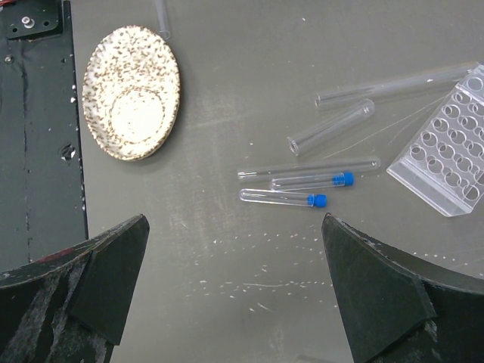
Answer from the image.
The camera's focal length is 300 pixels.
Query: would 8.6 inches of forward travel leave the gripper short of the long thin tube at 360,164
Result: No.
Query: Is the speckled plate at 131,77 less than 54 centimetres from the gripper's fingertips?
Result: Yes.
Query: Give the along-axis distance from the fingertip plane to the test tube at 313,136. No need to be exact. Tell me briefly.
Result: To be level with the test tube at 313,136, the gripper must still advance 7 inches.
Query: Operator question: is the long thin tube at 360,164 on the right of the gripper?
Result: Yes.
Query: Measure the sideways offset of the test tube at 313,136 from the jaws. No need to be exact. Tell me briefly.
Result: Taken left-right from the claw, the test tube at 313,136 is located 3 inches right.
